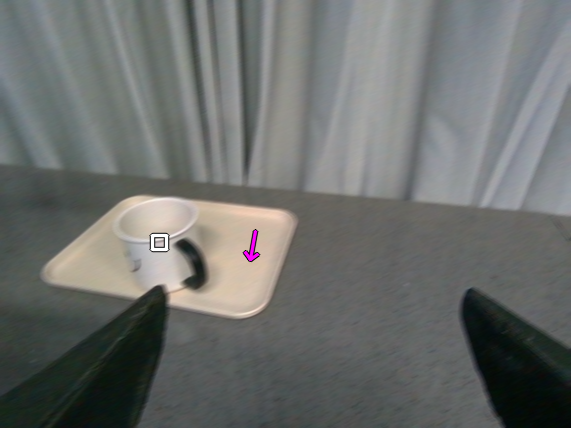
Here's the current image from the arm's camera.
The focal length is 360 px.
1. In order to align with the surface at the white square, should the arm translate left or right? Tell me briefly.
Left, as far as I can tell.
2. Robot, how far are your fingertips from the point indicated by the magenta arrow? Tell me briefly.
Looks like 39.8 centimeters.
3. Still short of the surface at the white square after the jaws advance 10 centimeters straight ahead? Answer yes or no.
Yes.
